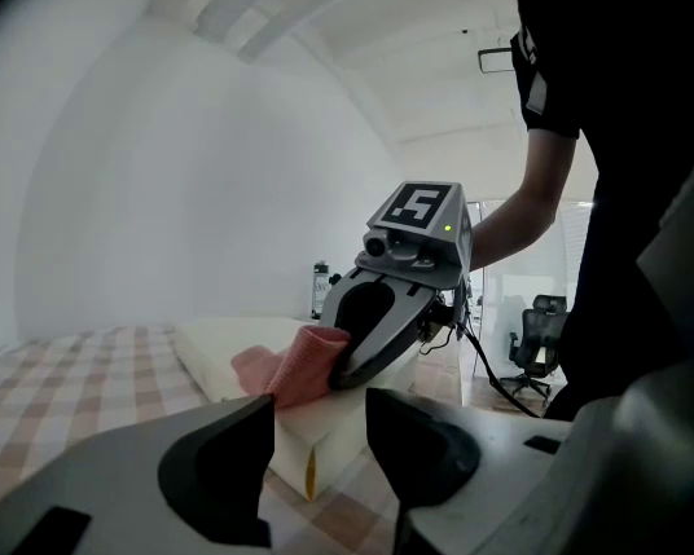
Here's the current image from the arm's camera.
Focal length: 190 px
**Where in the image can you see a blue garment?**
I don't see a blue garment.

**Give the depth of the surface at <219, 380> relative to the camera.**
5.7 inches.

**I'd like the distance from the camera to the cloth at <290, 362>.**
3.9 inches.

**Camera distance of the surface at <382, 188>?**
68.4 inches.

